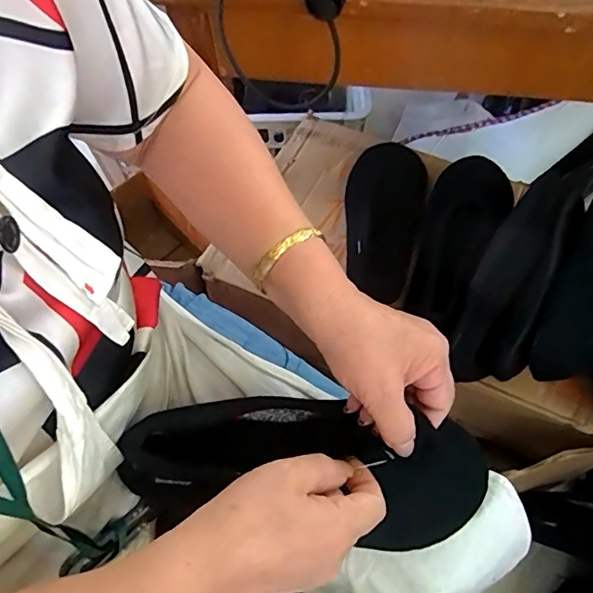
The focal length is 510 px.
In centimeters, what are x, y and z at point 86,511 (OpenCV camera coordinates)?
(-14.4, 14.8, 34.8)

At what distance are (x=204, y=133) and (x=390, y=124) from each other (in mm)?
1002

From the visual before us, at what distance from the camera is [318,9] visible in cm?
45.4

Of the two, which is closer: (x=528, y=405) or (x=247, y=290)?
(x=528, y=405)

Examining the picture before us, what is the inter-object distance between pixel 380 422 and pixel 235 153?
0.662 ft

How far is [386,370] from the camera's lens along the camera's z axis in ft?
1.00

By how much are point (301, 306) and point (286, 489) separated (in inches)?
4.47

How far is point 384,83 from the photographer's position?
56.5 cm

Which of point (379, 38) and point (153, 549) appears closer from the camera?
point (153, 549)

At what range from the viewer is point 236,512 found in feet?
0.87

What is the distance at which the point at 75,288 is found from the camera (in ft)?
0.83

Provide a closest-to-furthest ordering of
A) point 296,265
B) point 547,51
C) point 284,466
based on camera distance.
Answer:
1. point 284,466
2. point 296,265
3. point 547,51

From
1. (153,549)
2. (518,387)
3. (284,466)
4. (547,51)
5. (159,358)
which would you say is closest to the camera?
(153,549)

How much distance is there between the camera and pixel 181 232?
0.95 metres

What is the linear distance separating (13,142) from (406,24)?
0.39 meters

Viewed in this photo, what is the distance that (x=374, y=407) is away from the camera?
0.31 meters

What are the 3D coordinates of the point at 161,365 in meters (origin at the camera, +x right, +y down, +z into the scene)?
(-0.111, 0.058, 0.422)

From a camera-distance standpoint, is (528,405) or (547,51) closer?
(547,51)

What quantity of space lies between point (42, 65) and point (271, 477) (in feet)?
0.75

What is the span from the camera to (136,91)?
12.33 inches

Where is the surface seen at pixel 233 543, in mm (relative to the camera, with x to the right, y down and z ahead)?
(-33, 129, 259)

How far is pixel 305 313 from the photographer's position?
1.073ft

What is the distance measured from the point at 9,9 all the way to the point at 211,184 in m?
0.15
